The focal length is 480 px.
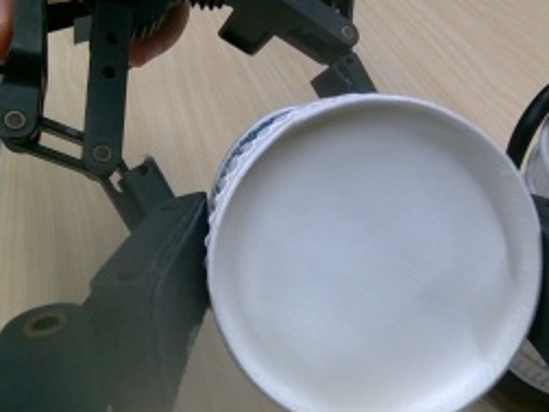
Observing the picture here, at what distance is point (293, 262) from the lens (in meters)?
0.085

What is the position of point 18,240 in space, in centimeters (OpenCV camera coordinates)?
(-16.2, 2.2, 31.3)

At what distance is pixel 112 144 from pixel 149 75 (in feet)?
0.974

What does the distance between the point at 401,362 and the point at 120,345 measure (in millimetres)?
49

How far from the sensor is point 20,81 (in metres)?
0.128

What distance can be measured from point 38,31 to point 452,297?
120 mm

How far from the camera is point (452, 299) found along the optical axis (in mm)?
85

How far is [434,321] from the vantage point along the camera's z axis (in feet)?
0.281

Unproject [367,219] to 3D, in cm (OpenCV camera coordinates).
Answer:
(1.7, 0.2, 8.4)

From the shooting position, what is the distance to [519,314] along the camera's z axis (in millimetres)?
84

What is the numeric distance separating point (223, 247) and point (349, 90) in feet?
0.352

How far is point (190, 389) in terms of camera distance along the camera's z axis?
9.28 inches

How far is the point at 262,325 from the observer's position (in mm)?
85

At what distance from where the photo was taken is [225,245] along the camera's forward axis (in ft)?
0.275

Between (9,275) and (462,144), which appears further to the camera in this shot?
(9,275)

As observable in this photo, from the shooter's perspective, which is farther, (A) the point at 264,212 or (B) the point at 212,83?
(B) the point at 212,83

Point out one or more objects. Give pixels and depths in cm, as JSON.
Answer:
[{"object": "white base disc", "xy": [373, 262], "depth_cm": 8.5}]

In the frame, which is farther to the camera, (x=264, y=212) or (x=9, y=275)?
(x=9, y=275)
